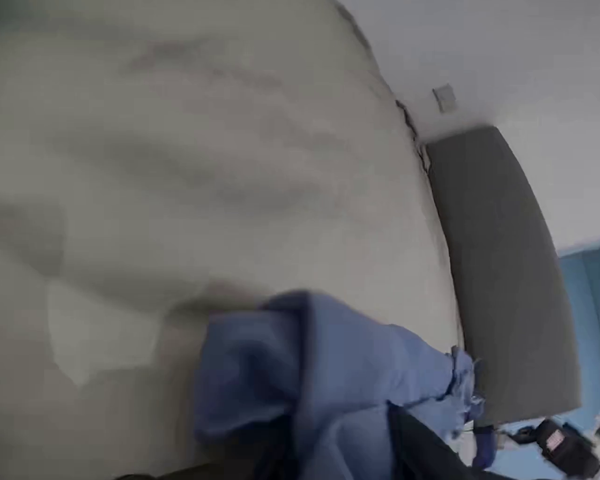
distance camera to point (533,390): 0.591 metres
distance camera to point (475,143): 1.202 metres
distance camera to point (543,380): 0.580 metres
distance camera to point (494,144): 1.119 metres
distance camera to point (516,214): 0.912 metres
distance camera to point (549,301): 0.688 metres
